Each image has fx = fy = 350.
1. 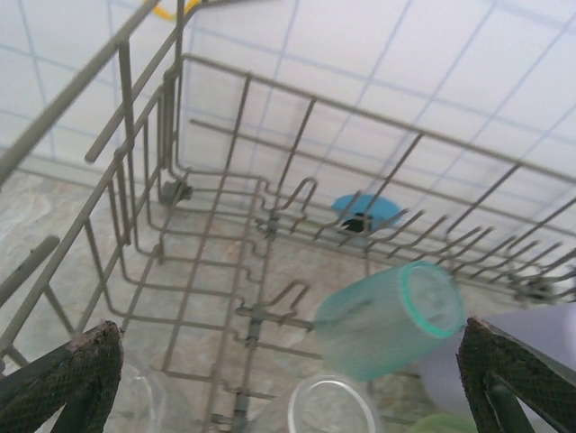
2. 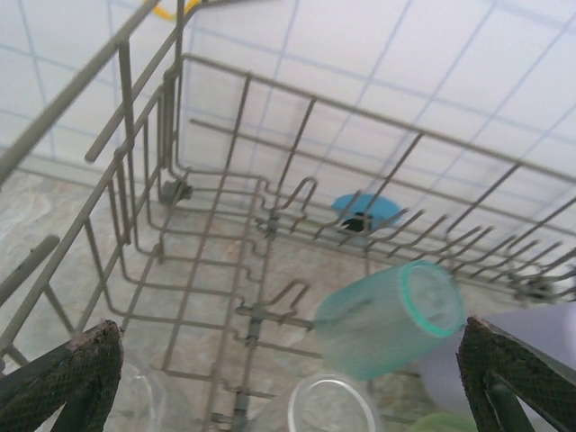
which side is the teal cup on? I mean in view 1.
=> Right
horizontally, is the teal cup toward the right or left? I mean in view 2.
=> Right
